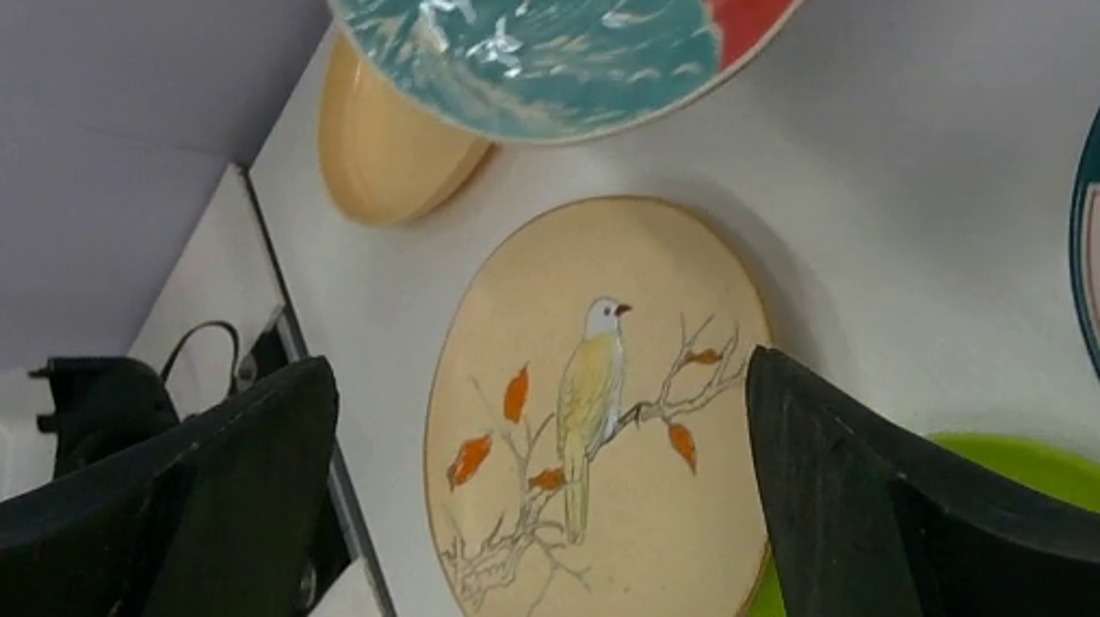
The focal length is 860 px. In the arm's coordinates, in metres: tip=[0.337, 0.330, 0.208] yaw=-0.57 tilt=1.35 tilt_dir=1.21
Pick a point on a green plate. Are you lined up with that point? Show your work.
Green plate: pixel (1036, 466)
Where the gripper would land if lowered straight down: (946, 470)
Offset right in the image ~ 0.030 m
Offset up in the image ~ -0.004 m
Image right, in the arm's axes = (cos(yaw), sin(yaw)) = (cos(-0.57), sin(-0.57)) = (0.842, -0.540)
Image up, in the arm's axes = (-sin(yaw), cos(yaw)) = (0.540, 0.842)
Move = offset right * image right + offset up * image up = 0.030 * (0.842, -0.540) + (-0.004) * (0.540, 0.842) = (0.023, -0.020) m
Goal = tip + move = (0.337, 0.330) + (0.023, -0.020) = (0.360, 0.310) m
Distance to move = sqrt(0.023**2 + (-0.020)**2) = 0.030 m
Lined up (within 0.02 m)? 0.030 >= 0.02, so no
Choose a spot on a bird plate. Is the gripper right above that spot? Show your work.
Bird plate: pixel (598, 520)
Where the gripper would land if lowered straight down: (946, 470)
Offset right in the image ~ -0.144 m
Offset up in the image ~ -0.005 m
Image right, in the arm's axes = (cos(yaw), sin(yaw)) = (cos(-0.57), sin(-0.57)) = (0.842, -0.540)
Image up, in the arm's axes = (-sin(yaw), cos(yaw)) = (0.540, 0.842)
Move = offset right * image right + offset up * image up = -0.144 * (0.842, -0.540) + (-0.005) * (0.540, 0.842) = (-0.124, 0.074) m
Goal = tip + move = (0.337, 0.330) + (-0.124, 0.074) = (0.213, 0.404) m
Distance to move = sqrt((-0.124)**2 + 0.074**2) = 0.144 m
Lined up (within 0.02 m)? 0.144 >= 0.02, so no
